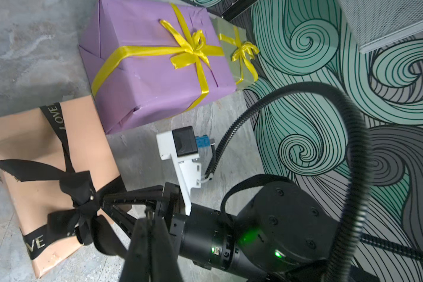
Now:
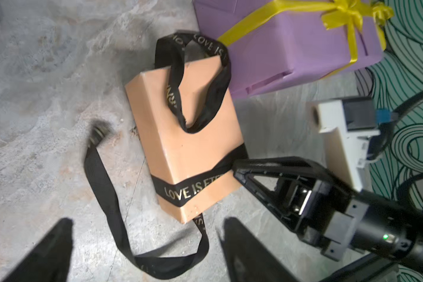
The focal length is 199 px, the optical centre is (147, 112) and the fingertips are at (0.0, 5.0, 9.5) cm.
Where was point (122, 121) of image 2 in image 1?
out of view
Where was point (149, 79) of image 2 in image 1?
out of view
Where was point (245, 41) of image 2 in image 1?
[108, 82]
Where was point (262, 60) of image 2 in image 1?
[120, 98]
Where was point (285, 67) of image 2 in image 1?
[134, 104]
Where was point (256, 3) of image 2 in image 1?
[110, 49]
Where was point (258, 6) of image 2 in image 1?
[111, 52]
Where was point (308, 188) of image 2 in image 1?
[152, 210]
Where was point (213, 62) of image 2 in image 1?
[83, 102]
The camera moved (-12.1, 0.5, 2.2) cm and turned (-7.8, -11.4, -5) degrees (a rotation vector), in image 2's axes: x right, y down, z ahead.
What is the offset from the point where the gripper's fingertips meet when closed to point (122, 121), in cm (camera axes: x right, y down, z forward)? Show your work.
Match in image 1: out of view, so can't triangulate
Estimated depth ~ 27.3 cm
Right of the camera = (x - centre x) * depth / focal length = (122 - 147) * 27.3 / 199 = -3.4 cm
Down from the camera = (y - centre y) * depth / focal length = (121 - 112) * 27.3 / 199 = 1.2 cm
From the fingertips = (right, down, depth) - fingertips = (-3.4, 1.2, 27.3) - (0.0, 5.0, 9.5) = (-3.4, -3.8, 17.8) cm
Between the fingers? no
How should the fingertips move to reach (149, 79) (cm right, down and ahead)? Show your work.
Match in image 1: out of view, so can't triangulate
Estimated depth ~ 22.5 cm
Right of the camera ~ 0.2 cm
Down from the camera ~ -3.4 cm
From the fingertips = (right, down, depth) - fingertips = (0.2, -3.4, 22.5) - (0.0, 5.0, 9.5) = (0.2, -8.4, 13.0) cm
Between the fingers? no
